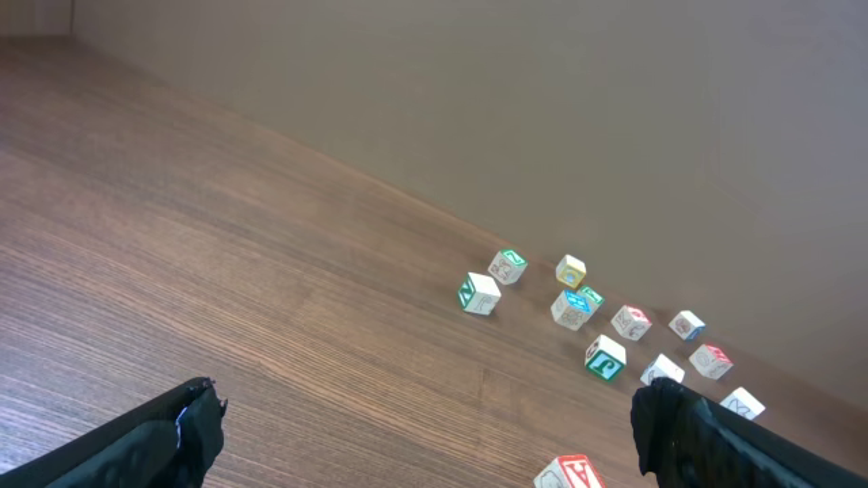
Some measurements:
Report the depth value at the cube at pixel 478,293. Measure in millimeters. Around 430 millimeters.
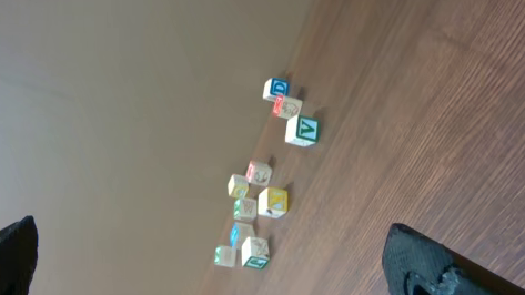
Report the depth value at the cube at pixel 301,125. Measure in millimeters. Around 436 millimeters.
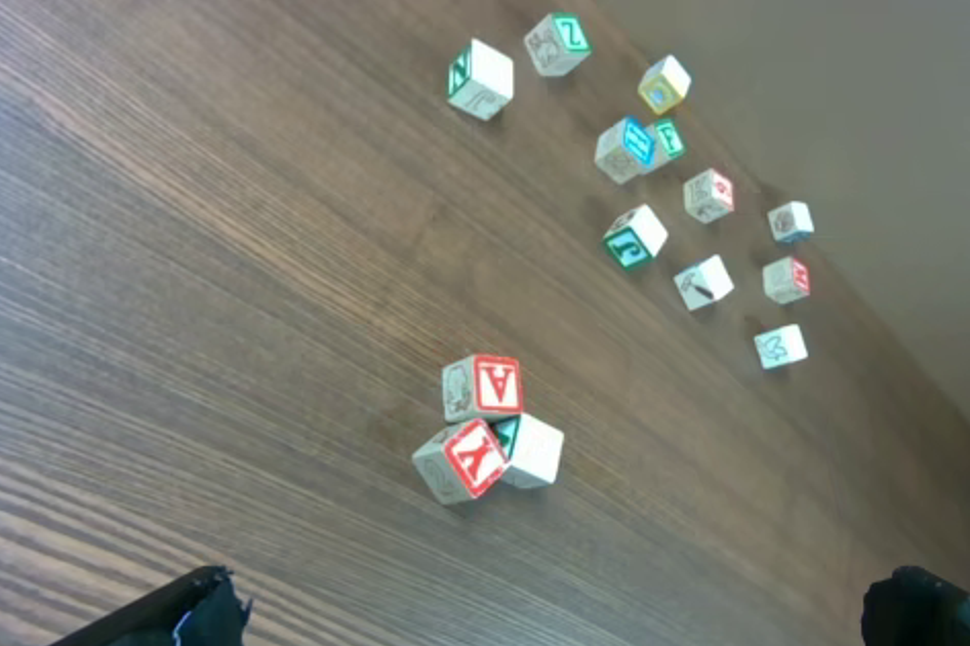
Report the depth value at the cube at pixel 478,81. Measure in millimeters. Around 391 millimeters.
